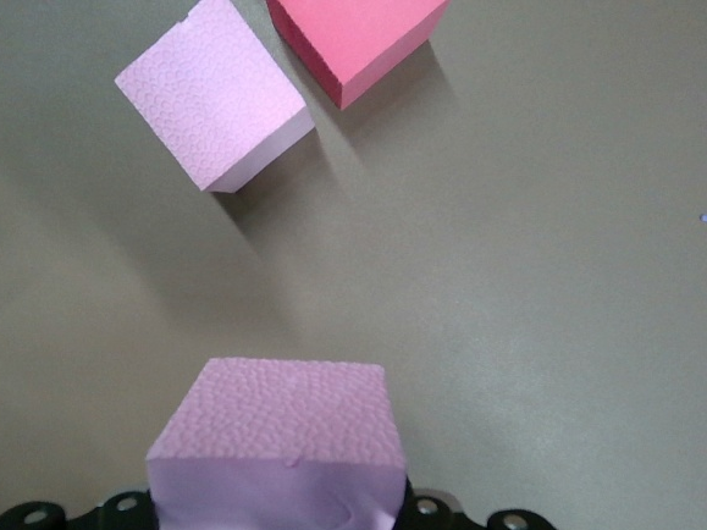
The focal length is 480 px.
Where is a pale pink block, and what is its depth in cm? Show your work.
Location: (209, 88)
Opposite edges: (163, 140), (269, 55)
Apparent size = √((269 - 163)² + (140 - 55)²) = 136 px
True size ≈ 5.8 cm
Depth = focal length × true size / apparent size = 480 × 5.8 / 136 = 20.5 cm
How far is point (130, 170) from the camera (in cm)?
27.0
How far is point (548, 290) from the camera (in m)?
0.28
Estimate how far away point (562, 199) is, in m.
0.26
